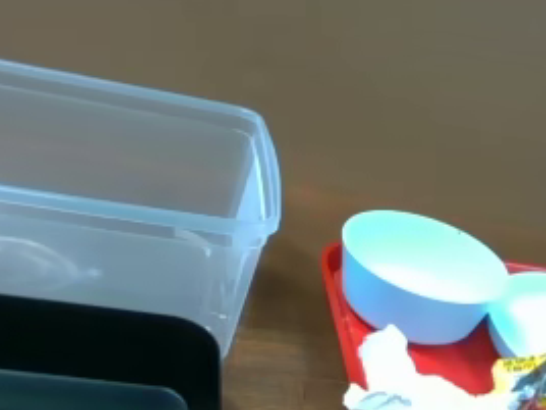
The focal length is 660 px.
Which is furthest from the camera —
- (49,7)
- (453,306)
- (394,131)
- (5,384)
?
(394,131)

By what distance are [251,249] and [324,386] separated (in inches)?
4.12

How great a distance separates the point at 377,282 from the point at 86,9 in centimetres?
33.1

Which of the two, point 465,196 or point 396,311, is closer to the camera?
point 396,311

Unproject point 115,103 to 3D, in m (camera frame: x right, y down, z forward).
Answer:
(-0.107, -0.069, 0.467)

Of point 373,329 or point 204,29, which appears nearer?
point 373,329

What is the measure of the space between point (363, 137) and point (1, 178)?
31.0 cm

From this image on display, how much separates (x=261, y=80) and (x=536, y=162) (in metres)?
0.278

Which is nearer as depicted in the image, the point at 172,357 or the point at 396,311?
the point at 172,357

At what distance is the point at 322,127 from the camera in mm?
609

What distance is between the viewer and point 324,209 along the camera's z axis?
23.53 inches

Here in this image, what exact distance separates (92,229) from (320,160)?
0.338 metres

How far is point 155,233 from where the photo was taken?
318 mm

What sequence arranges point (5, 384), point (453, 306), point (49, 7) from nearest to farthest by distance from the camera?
point (5, 384) < point (453, 306) < point (49, 7)

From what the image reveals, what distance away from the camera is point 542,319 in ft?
1.598

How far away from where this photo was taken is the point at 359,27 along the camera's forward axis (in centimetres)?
57.1

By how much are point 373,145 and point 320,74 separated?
85 mm

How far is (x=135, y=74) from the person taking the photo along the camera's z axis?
58.0 centimetres

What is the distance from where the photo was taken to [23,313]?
0.323m

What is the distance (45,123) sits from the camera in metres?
0.470

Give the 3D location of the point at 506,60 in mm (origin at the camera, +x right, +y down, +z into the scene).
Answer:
(209, -128, 590)

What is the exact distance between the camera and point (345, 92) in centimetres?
59.6

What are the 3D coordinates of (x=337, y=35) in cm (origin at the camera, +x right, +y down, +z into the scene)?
(5.6, -14.3, 57.3)
